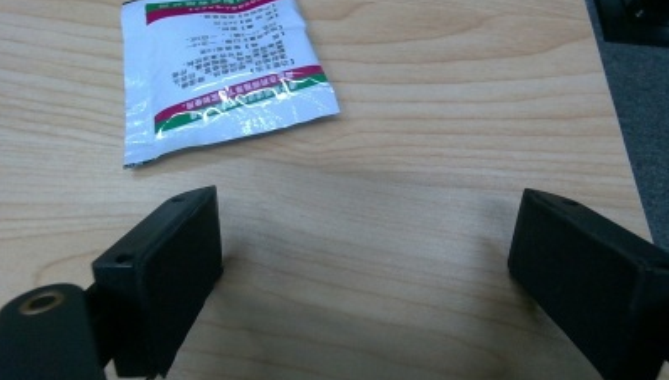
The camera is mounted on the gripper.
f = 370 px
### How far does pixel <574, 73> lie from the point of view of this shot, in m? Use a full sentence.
Looking through the camera, pixel <574, 73> is about 0.137 m away.

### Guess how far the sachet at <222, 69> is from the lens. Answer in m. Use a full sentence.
In this image, the depth of the sachet at <222, 69> is roughly 0.124 m.

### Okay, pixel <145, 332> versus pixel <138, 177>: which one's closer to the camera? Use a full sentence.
Of pixel <138, 177> and pixel <145, 332>, the one nearer the lens is pixel <145, 332>.

